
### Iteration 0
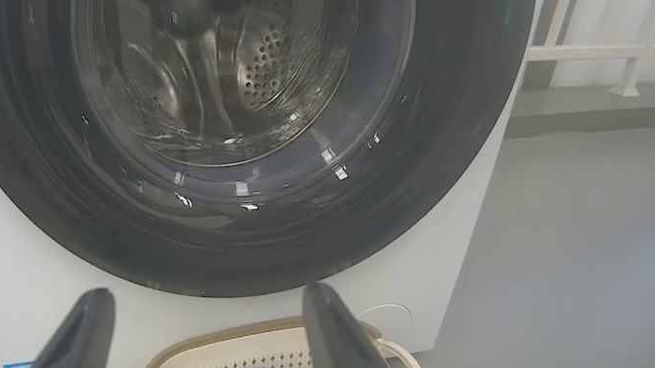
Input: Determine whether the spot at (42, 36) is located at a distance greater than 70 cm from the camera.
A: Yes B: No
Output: B
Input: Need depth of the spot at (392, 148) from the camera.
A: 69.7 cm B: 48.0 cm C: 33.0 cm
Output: B
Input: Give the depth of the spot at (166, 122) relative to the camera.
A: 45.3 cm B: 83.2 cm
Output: A
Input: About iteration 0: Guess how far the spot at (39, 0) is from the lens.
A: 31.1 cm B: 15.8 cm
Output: A
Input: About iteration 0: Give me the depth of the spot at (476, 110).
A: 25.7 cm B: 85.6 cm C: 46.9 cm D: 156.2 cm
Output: C

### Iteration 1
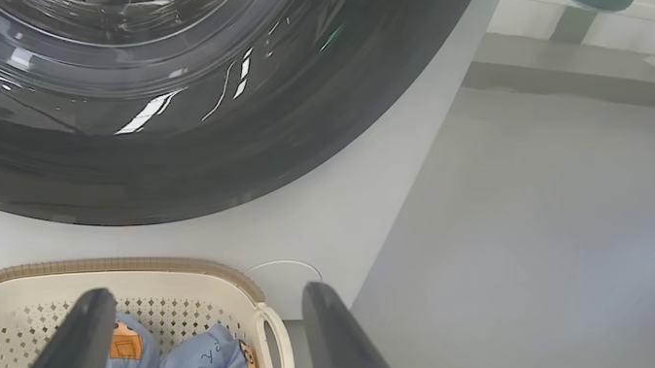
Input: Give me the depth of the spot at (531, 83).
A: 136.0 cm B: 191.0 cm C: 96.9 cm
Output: A
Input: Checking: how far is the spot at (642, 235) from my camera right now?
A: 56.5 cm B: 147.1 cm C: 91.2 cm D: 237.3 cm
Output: C
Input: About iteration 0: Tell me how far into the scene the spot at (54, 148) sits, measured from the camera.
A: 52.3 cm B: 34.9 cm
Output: B
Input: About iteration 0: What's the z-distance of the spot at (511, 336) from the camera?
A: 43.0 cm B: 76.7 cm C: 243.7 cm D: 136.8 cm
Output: B
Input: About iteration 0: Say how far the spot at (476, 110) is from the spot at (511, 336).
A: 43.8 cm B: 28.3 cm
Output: A
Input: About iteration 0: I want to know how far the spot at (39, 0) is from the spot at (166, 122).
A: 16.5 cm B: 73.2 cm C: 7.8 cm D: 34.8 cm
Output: A
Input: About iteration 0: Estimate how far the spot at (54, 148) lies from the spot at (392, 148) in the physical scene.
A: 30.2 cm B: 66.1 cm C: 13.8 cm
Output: A
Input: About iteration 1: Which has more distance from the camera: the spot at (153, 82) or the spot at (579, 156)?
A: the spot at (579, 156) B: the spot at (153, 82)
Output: A
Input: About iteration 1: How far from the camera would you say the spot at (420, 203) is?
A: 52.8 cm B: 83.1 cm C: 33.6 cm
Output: B
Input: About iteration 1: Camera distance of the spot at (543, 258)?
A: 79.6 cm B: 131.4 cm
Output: A
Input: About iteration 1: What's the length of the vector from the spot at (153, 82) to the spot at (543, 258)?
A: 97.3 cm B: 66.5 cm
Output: B
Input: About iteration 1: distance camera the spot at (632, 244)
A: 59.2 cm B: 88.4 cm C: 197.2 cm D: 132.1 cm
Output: B
